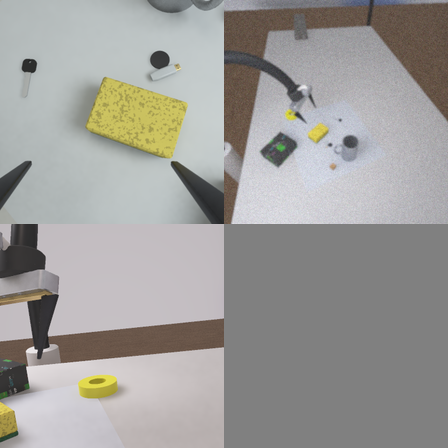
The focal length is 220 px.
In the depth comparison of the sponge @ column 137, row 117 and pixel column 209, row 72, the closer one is the sponge @ column 137, row 117.
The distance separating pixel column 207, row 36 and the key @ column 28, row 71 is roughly 23.2 cm.
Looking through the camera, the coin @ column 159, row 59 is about 27.4 cm away.
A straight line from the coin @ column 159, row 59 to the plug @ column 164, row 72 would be 2.0 cm long.
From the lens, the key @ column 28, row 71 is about 27.4 cm away.
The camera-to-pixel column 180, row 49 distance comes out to 27.8 cm.
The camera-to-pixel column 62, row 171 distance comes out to 25.3 cm.
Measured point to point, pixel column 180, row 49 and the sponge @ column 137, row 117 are 11.7 cm apart.
